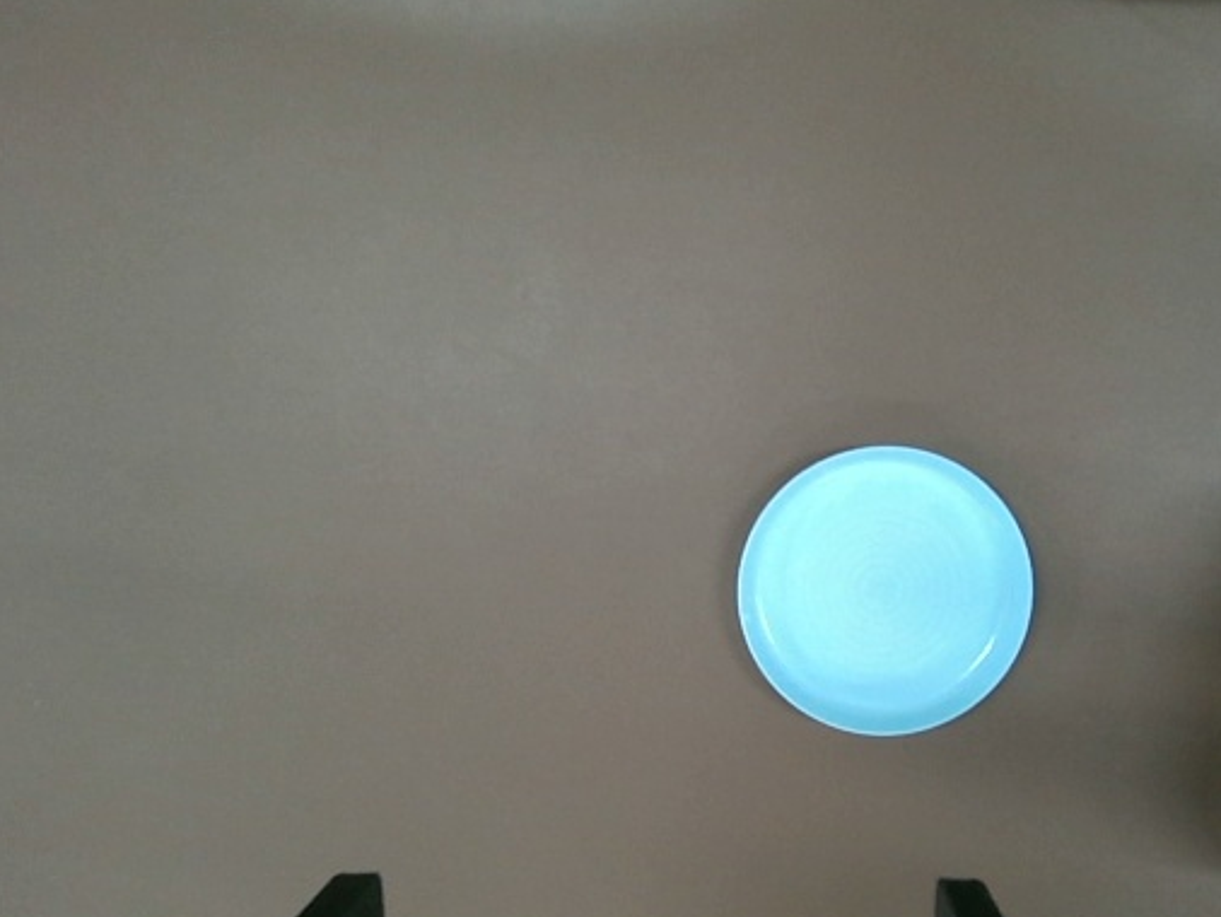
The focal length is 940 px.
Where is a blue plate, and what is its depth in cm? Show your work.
Pixel: (884, 590)
Edge pixels: (737, 591), (1033, 591)
Size in the image = 1033 − 737 = 296 px
True size ≈ 18.9 cm
Depth = focal length × true size ÷ size in the image = 940 × 18.9 ÷ 296 = 60.0 cm
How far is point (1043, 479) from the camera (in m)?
0.601
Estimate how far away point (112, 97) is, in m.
0.619
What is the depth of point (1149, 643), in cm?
60.8
